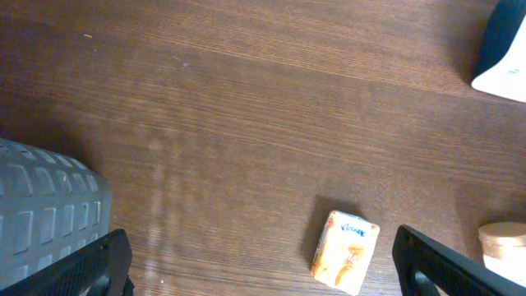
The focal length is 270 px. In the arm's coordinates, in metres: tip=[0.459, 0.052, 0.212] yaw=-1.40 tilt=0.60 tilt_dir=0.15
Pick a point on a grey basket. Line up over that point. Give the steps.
Grey basket: pixel (55, 197)
Spot straight below the gripper: (259, 203)
Gap right in the image ≈ -0.160 m
Gap up in the image ≈ 0.009 m
Image right, in the arm's axes = (cos(yaw), sin(yaw)) = (cos(-1.40), sin(-1.40)) = (0.170, -0.985)
Image up, in the arm's axes = (-sin(yaw), cos(yaw)) = (0.985, 0.170)
Move = gap right * image right + gap up * image up = -0.160 * (0.170, -0.985) + 0.009 * (0.985, 0.170) = (-0.018, 0.159) m
Goal = tip + move = (0.459, 0.052) + (-0.018, 0.159) = (0.441, 0.211) m
Distance to move = sqrt((-0.018)^2 + 0.159^2) = 0.160 m
Lined up before the move (within 0.02 m)? 0.160 >= 0.02, so no
